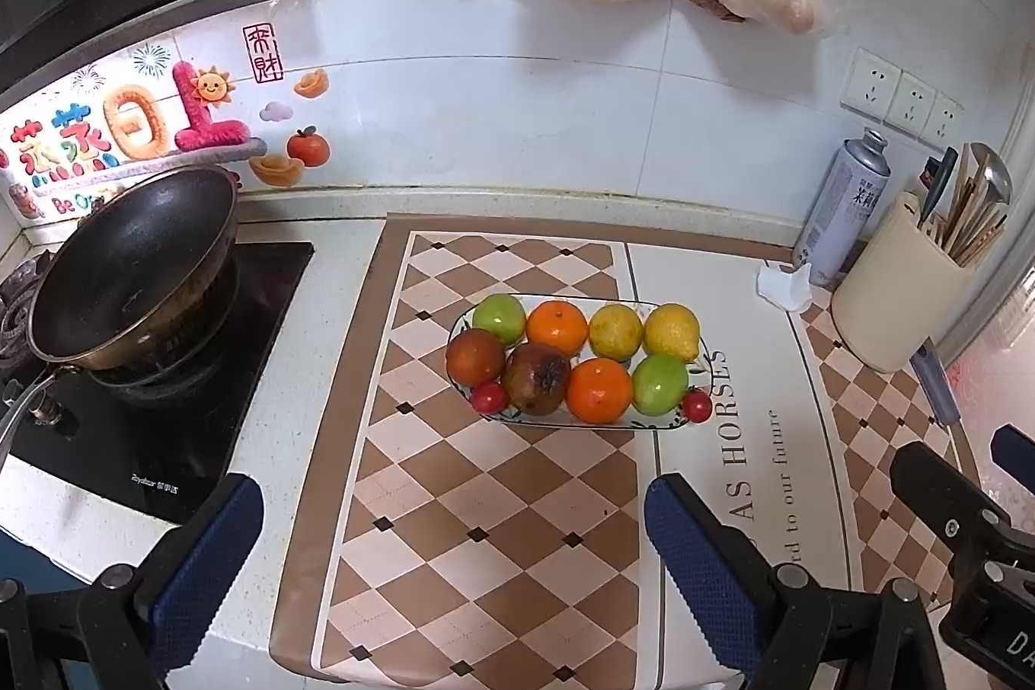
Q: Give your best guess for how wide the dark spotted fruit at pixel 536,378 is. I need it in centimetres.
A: Roughly 5.6 centimetres.
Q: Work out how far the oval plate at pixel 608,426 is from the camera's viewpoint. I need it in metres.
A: Its depth is about 0.412 metres.
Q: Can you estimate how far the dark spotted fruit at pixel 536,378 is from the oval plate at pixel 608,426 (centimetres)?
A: 9.0 centimetres or so.
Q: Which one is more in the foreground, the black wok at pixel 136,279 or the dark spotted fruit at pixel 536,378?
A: The dark spotted fruit.
